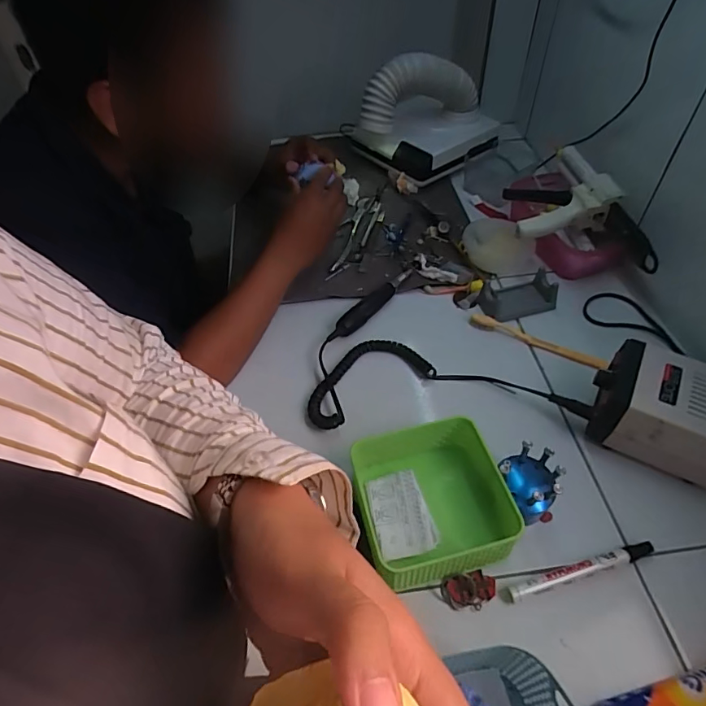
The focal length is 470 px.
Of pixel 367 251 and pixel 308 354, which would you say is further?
pixel 367 251

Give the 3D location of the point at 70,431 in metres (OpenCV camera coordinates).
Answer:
(-0.105, 0.029, 0.176)

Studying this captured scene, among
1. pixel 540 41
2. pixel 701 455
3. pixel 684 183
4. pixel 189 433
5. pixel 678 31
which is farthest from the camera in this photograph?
pixel 540 41

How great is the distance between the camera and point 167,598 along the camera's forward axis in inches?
6.83

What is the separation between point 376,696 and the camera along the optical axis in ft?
0.406

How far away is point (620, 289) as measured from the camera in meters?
0.657

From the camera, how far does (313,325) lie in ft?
2.156

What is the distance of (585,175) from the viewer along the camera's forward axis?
2.263ft

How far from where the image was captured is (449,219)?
0.768 meters

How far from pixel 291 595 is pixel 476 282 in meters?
0.584

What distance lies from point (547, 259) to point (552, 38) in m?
0.417

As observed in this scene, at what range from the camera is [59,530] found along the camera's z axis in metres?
0.153

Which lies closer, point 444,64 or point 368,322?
point 368,322

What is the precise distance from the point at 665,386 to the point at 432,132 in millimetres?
577

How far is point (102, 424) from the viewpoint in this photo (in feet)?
0.609

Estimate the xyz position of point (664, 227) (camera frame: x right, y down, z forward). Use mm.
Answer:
(406, -164, 617)

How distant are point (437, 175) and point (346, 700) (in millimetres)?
830

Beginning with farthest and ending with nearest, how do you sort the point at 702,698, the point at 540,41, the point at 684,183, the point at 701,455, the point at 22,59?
the point at 22,59 → the point at 540,41 → the point at 684,183 → the point at 701,455 → the point at 702,698

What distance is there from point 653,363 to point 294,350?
1.372 feet

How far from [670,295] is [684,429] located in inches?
10.33

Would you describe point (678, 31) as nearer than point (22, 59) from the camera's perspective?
Yes

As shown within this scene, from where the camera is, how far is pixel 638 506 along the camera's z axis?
477mm

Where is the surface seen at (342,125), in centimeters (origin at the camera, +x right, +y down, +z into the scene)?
(-2.1, -43.3, 89.9)
